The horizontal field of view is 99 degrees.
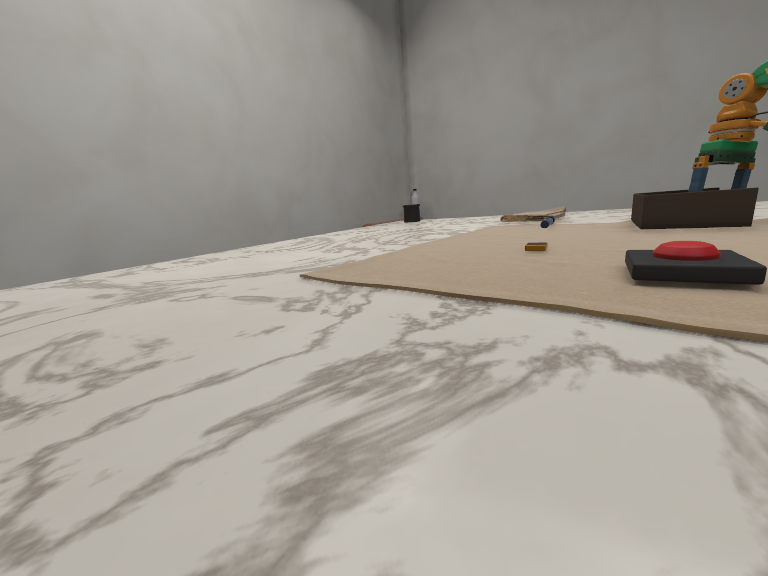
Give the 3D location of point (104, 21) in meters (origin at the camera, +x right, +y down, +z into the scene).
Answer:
(-0.968, -0.923, 1.130)

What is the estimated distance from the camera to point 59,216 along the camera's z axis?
1064mm

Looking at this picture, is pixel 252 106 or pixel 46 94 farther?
pixel 252 106

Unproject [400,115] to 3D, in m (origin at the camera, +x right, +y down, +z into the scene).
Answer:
(0.144, -1.509, 2.854)

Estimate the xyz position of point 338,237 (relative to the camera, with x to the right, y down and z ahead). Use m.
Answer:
(-0.156, -0.174, 1.121)

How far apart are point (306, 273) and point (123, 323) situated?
22.3 centimetres

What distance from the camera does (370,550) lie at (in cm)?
9.3

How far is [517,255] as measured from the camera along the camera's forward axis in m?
0.496

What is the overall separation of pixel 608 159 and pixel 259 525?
2844mm

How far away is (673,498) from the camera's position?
3.96 inches

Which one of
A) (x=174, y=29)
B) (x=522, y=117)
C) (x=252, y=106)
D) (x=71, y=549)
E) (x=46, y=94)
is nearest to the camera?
(x=71, y=549)

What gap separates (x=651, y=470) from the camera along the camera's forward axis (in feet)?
0.364

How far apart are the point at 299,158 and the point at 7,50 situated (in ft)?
3.726

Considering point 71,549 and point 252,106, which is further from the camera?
point 252,106

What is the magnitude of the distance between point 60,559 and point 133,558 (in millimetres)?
23

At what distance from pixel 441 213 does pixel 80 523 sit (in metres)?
3.034

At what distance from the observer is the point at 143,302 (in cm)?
41.6

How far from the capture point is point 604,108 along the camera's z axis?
219.8 cm

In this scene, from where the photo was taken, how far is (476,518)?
10.0 centimetres

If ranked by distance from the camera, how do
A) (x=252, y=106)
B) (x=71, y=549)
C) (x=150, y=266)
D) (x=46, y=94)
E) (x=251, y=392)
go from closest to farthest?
(x=71, y=549) < (x=251, y=392) < (x=150, y=266) < (x=46, y=94) < (x=252, y=106)

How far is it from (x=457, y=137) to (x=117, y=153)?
235.3 centimetres

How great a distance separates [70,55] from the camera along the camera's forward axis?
1063 millimetres

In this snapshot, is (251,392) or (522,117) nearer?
(251,392)
